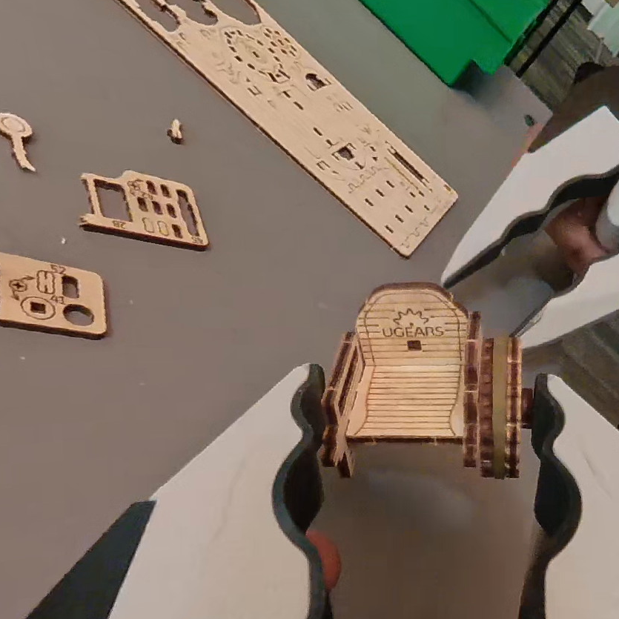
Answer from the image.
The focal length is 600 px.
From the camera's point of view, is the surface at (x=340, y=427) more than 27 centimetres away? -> Nope
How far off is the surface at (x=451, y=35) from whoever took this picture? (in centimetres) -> I'd estimate 44.6 centimetres.
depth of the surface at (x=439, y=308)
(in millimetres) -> Looks like 136 millimetres.
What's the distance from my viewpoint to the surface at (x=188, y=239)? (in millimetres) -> Maybe 220 millimetres.
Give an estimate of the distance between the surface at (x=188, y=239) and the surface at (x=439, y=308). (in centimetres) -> approx 10.9 centimetres
